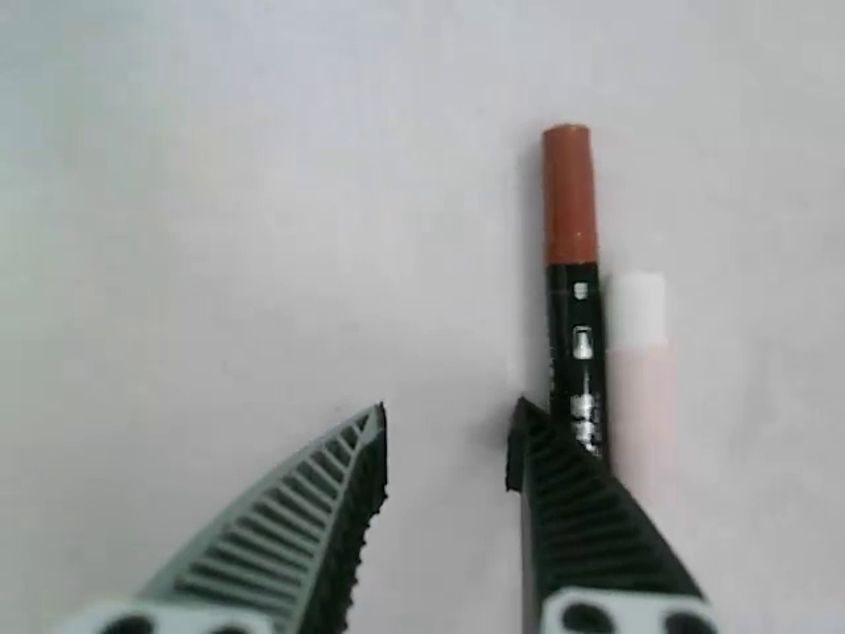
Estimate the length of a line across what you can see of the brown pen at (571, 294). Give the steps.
Real size ≈ 1.2 cm
Edge pixels: (546, 296), (599, 293)
Apparent size = √((599 - 546)² + (296 - 293)²) = 53 px
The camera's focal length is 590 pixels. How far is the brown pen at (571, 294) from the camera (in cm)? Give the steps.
Distance = focal length × real size / apparent size = 590 × 1.2 / 53 = 13.4 cm
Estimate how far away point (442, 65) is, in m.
0.14
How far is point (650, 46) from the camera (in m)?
0.13
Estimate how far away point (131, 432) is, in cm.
16.7
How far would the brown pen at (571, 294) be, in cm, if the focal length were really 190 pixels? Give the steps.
Distance = focal length × real size / apparent size = 190 × 1.2 / 53 = 4.3 cm
